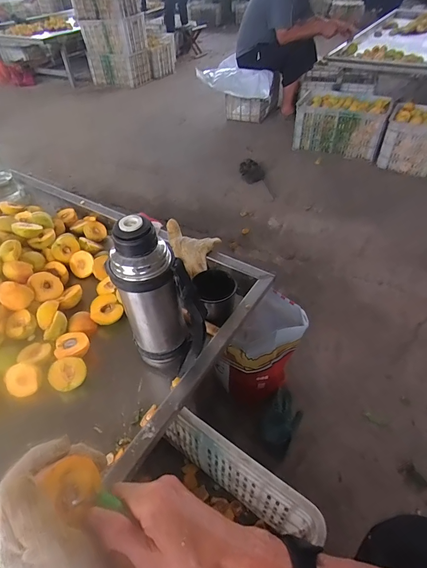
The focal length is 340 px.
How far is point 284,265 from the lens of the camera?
1963mm

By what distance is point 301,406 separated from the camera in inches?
38.51

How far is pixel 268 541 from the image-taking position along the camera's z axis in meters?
0.290

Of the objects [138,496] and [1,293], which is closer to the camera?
[138,496]

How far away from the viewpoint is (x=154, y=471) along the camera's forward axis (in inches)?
34.47

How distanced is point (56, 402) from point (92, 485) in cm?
36.7

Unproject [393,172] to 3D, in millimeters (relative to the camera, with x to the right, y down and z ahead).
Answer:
(1332, -830, 2521)

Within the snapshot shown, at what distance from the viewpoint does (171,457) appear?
0.884m

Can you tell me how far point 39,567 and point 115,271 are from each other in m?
0.338

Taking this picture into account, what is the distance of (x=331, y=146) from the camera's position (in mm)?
2618

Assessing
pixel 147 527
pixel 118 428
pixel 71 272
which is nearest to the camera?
pixel 147 527

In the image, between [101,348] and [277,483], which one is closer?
[277,483]

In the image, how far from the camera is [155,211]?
7.603 ft

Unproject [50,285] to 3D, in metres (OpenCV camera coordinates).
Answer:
(-0.354, 0.004, 0.738)

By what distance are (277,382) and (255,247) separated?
3.568ft

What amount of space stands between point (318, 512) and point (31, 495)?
498mm

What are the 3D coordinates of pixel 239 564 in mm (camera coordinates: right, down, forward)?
(20, 219, 266)

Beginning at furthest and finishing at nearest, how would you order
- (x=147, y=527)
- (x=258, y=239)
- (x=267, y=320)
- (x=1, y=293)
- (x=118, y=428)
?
(x=258, y=239) → (x=267, y=320) → (x=1, y=293) → (x=118, y=428) → (x=147, y=527)

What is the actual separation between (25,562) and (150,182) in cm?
219.7

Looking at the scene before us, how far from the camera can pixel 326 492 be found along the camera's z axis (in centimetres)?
86.2

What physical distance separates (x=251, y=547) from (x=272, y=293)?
735mm

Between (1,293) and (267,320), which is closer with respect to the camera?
(1,293)

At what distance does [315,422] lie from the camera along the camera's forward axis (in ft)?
3.155
